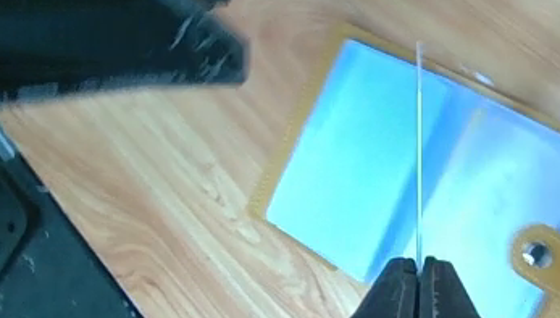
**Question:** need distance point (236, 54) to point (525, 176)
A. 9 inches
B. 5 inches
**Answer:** B

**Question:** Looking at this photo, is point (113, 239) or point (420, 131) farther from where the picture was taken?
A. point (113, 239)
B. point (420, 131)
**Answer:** A

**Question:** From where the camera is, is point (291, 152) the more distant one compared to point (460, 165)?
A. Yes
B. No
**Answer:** A

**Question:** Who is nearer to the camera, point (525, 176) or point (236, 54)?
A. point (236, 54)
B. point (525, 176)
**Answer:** A

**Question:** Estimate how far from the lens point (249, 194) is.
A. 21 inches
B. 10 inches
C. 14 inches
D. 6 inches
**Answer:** C

